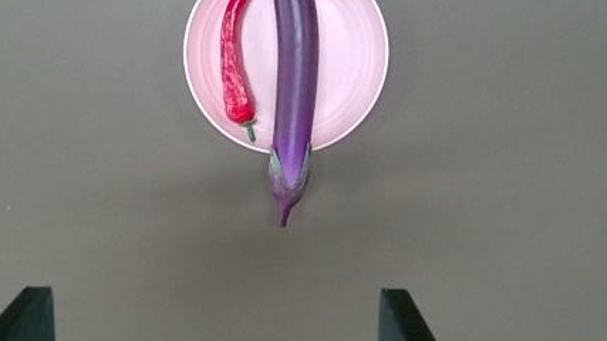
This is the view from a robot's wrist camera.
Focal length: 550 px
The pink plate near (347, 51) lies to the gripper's right.
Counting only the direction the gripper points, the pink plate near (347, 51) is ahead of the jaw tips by 0.39 m.
